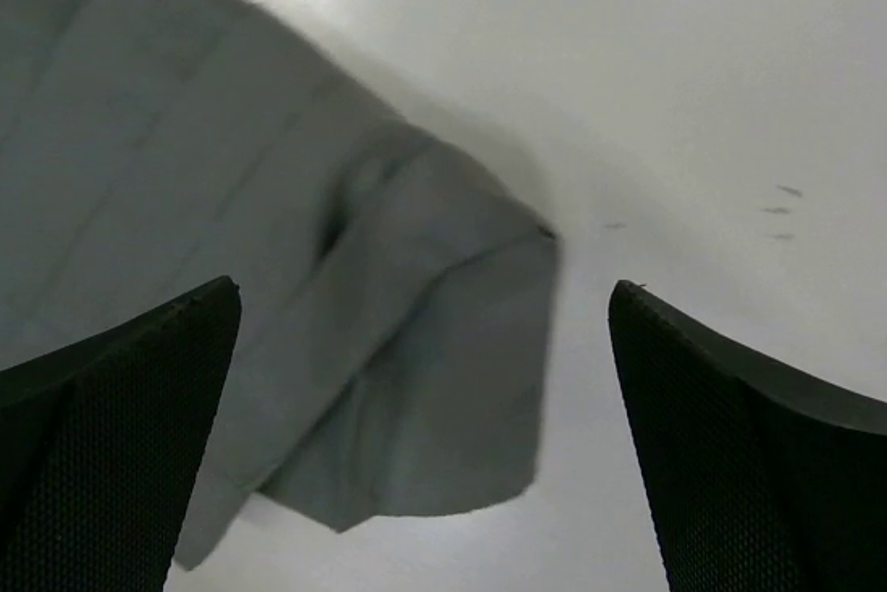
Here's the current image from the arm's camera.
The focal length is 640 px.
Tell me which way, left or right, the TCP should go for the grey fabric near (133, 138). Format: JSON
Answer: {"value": "left"}
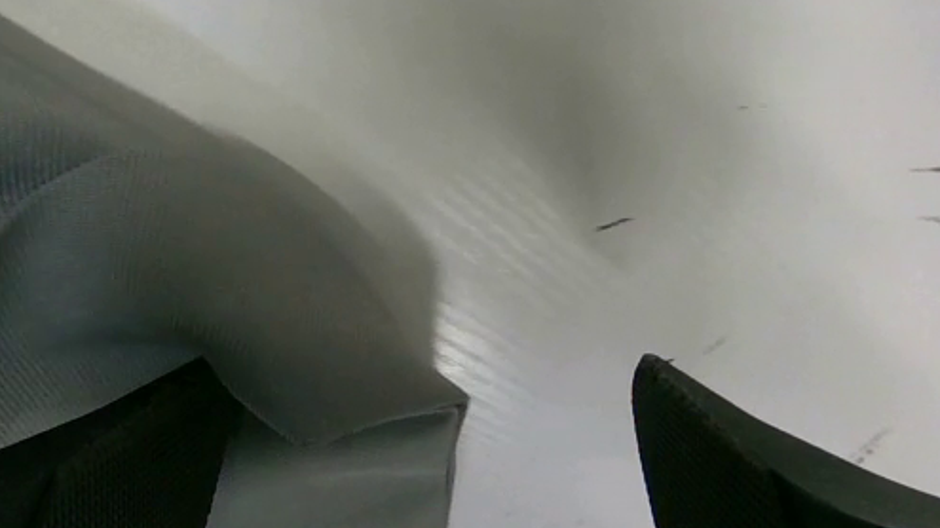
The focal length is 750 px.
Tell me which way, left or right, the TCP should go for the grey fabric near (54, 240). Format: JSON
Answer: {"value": "left"}
